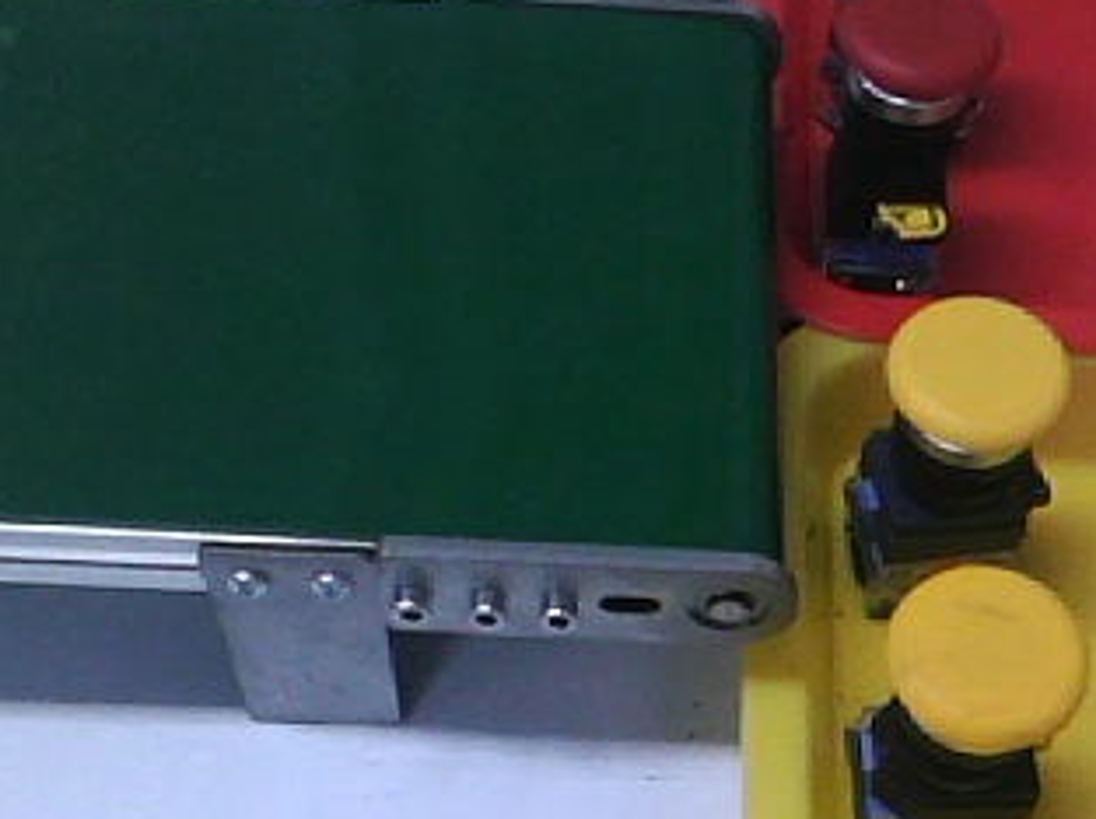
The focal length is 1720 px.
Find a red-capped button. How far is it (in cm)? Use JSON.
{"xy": [919, 36], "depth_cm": 39.1}
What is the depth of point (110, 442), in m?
0.332
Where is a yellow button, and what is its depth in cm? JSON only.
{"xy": [982, 649], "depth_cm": 31.5}
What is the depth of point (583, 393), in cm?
34.7
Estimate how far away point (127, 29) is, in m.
0.384
